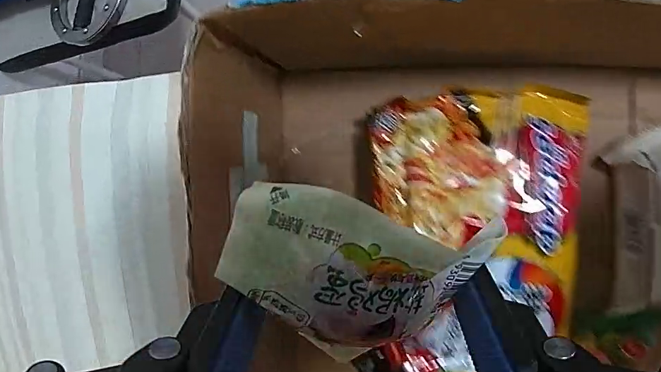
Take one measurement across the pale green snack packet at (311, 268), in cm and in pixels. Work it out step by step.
Actual span ~ 5.5 cm
Edges: (220, 254), (456, 291)
Span in the image = sqrt((456 - 220)**2 + (291 - 254)**2) = 239 px
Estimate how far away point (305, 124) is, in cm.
22.5
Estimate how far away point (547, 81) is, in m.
0.22
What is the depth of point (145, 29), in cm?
57.1
